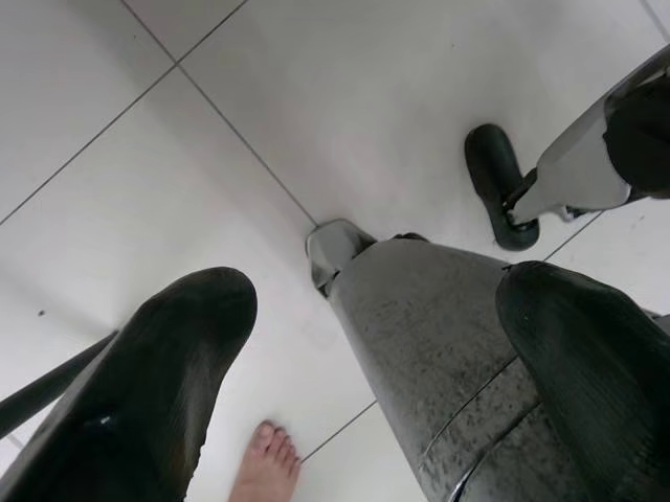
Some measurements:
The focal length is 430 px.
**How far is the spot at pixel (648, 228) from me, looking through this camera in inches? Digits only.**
26.3

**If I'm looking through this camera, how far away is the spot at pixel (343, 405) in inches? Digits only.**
26.0

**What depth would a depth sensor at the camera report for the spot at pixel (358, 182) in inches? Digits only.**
24.3

